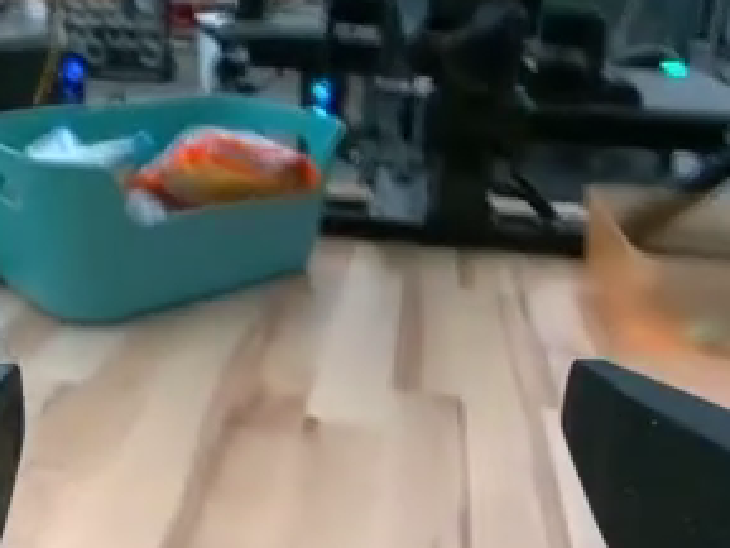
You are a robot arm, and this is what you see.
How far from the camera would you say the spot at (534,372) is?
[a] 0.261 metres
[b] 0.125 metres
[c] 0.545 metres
c
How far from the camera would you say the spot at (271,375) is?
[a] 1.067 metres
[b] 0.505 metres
b
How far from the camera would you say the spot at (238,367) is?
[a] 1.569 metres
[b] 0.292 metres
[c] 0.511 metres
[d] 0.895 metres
c
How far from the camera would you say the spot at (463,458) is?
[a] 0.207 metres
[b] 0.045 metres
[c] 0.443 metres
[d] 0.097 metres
c
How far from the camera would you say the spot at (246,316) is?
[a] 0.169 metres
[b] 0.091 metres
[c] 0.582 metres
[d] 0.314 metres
c
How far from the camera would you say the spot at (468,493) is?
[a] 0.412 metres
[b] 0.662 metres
a
